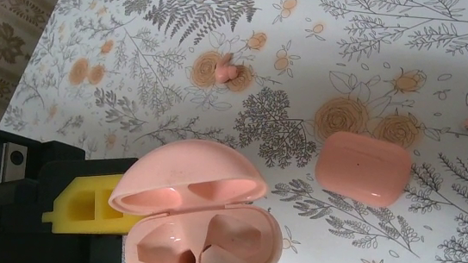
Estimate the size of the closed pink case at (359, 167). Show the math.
Real size ≈ 5.9 cm
Endpoints: (320, 154), (407, 183)
Size in pixels = √((407 − 320)² + (183 − 154)²) = 92 px
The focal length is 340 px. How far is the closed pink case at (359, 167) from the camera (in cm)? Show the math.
Distance from the camera = focal length × real size / size in pixels = 340 × 5.9 / 92 = 21.8 cm
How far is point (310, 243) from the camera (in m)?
0.252
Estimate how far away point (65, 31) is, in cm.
50.3
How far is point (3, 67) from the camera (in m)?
0.580
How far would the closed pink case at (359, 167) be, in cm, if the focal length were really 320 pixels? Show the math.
Distance from the camera = focal length × real size / size in pixels = 320 × 5.9 / 92 = 20.5 cm
